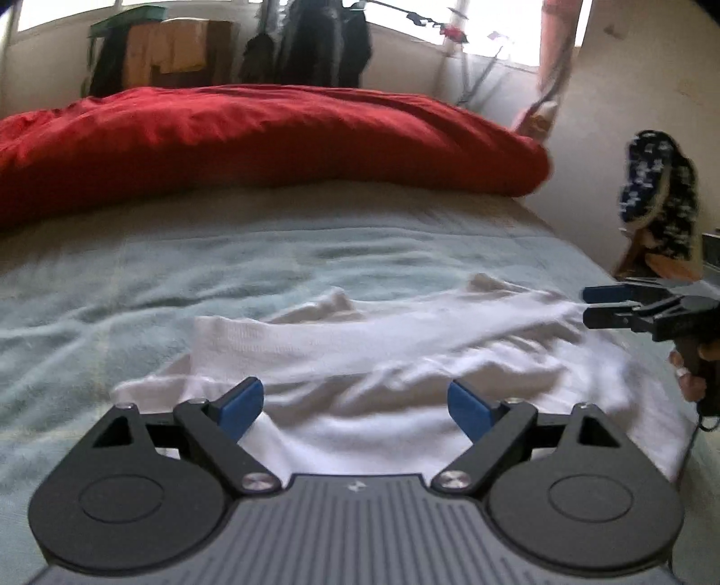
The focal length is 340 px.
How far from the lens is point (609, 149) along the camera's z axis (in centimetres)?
107.8

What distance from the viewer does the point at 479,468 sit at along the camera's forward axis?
6.4 centimetres

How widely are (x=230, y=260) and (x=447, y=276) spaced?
0.623 ft

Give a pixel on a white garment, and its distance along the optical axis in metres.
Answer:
(383, 342), 0.202 metres

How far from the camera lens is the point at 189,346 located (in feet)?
0.579

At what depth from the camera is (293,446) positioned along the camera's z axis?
136 millimetres

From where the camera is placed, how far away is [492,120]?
1.778 meters

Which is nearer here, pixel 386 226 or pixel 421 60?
pixel 386 226

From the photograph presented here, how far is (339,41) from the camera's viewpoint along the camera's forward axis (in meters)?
0.961

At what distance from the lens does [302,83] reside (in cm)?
103.7

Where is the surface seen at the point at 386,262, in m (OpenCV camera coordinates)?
(0.026, -0.037, 0.298)

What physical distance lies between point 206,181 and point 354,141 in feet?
0.681

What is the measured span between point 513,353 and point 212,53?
1.580 meters

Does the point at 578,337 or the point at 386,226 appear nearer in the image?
the point at 578,337

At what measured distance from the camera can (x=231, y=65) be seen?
120.2cm

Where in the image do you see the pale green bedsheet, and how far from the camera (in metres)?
[135,270], 0.221 metres

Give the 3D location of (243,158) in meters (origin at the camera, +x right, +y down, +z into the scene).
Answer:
(-0.137, -0.174, 0.359)

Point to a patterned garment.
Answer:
[657,189]

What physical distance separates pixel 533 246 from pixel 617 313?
25.8cm

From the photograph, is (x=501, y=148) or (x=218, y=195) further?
(x=501, y=148)
